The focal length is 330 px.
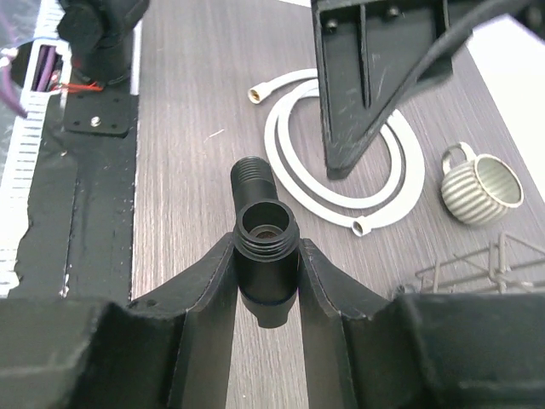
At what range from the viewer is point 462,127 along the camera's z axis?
62.8cm

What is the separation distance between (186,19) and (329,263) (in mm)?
544

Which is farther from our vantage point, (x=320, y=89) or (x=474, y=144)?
(x=474, y=144)

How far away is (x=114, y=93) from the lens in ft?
1.376

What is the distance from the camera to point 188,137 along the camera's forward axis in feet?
1.426

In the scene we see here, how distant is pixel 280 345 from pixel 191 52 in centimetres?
42.5

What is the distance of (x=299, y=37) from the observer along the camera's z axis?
591 mm

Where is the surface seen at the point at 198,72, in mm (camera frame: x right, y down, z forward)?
(-109, -192, 485)

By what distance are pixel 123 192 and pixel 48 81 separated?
0.580 feet

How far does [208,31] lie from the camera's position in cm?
52.7

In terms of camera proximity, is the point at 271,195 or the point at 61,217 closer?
the point at 271,195

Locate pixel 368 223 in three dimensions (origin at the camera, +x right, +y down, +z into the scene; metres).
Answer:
(0.121, 0.025, 0.427)

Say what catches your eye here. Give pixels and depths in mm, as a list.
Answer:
- black fitting [266, 247]: 118 mm

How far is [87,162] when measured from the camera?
377 mm

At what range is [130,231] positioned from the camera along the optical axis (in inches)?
14.27

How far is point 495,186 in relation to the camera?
508 millimetres

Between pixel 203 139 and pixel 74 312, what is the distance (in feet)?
1.395

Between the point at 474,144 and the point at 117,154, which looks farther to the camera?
the point at 474,144
